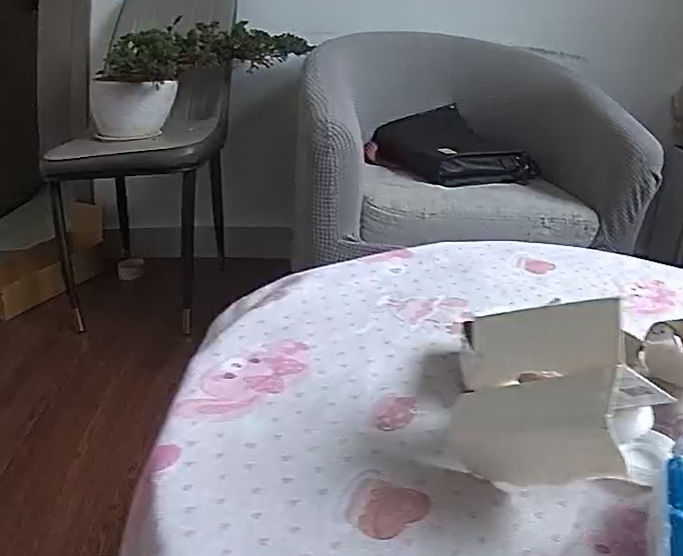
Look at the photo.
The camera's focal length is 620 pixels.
Input: Which has the larger distance to the camera, point <562, 105> or point <674, 42>?
Output: It's point <674, 42>.
Input: So which is further, point <502, 342> or point <296, 539>?
Output: The farther one is point <502, 342>.
Input: Say the depth of point <470, 283>. Measure in cm. Roughly is fine.
Output: I'd say 40 centimeters.
